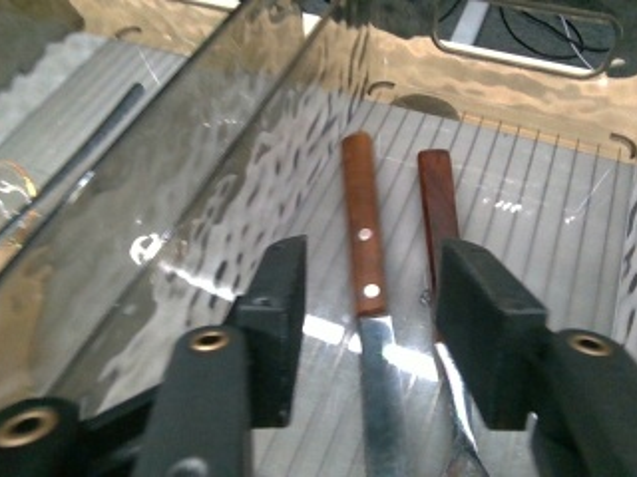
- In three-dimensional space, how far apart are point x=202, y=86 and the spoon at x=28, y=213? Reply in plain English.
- Somewhere around 5.0 inches.
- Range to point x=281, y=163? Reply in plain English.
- Depth: 7.1 inches.
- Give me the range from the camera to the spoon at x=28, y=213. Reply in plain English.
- 9.0 inches, roughly.
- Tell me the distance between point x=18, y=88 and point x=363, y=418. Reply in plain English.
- Around 10.6 inches, point to point.
